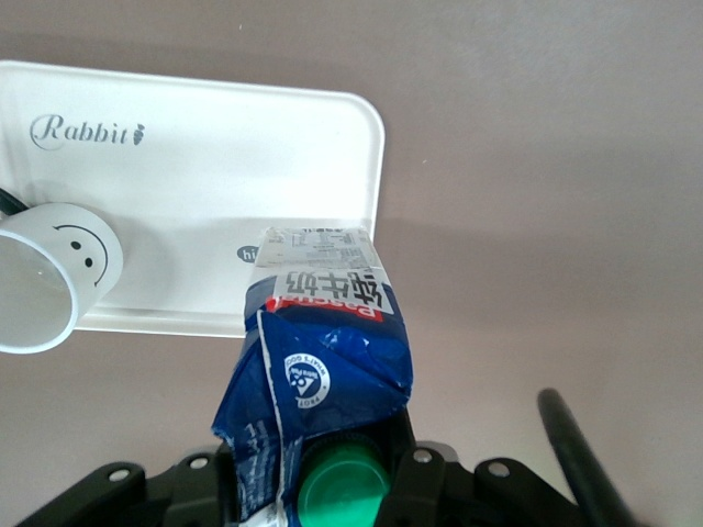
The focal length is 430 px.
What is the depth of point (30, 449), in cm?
44.2
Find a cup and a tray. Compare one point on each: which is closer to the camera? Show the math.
Cup: pixel (59, 251), depth ~ 28.8 cm
Tray: pixel (191, 165), depth ~ 34.3 cm
Depths: 28.8 < 34.3
Closer: cup
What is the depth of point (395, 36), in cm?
32.1
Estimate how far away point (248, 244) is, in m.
0.371
